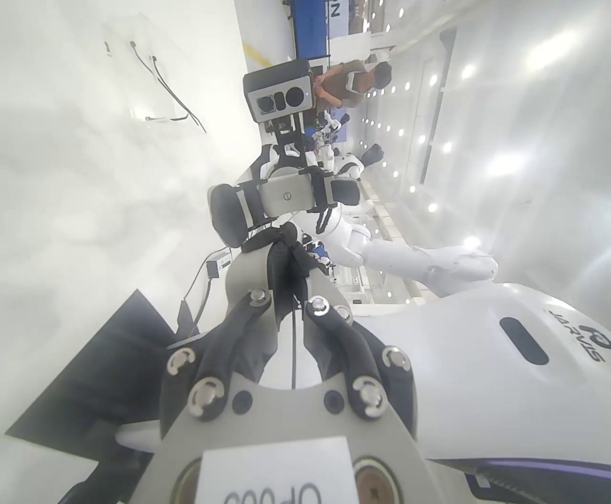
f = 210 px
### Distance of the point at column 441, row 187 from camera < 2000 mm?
No.

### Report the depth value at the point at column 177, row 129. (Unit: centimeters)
31.4

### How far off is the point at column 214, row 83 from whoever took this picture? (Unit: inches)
16.8

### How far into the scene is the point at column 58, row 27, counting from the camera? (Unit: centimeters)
17.6

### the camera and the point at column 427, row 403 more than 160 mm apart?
Yes.

